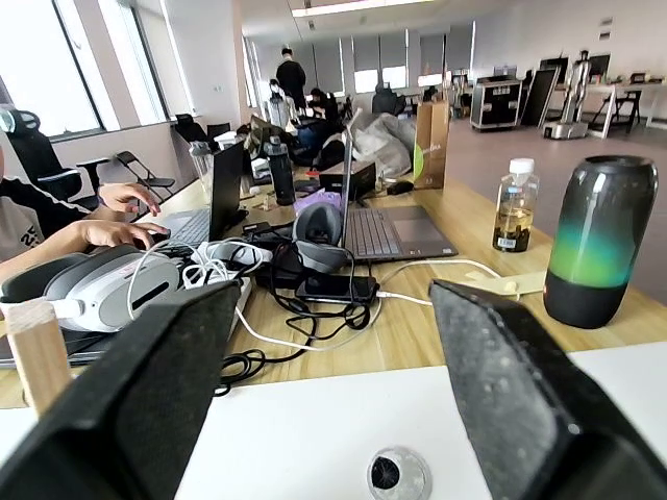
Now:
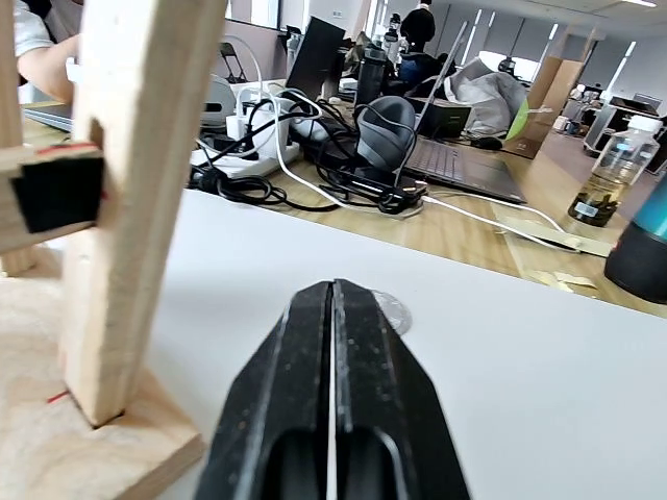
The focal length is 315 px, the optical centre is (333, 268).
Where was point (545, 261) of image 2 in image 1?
hidden
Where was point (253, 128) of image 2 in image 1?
hidden
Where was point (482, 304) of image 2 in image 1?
hidden
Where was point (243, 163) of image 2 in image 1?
hidden
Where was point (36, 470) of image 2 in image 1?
out of view
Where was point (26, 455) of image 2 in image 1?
out of view
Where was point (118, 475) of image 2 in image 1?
out of view
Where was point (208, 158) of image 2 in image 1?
hidden
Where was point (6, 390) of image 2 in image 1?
out of view
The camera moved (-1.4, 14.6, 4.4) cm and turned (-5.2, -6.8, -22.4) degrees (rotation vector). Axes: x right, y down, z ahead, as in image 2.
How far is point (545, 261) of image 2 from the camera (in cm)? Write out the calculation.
Same point in image 1: hidden, so can't triangulate
Depth by eye ≈ 40.5 cm
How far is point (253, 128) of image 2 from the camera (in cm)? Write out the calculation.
Same point in image 1: hidden, so can't triangulate
Depth by eye ≈ 46.1 cm
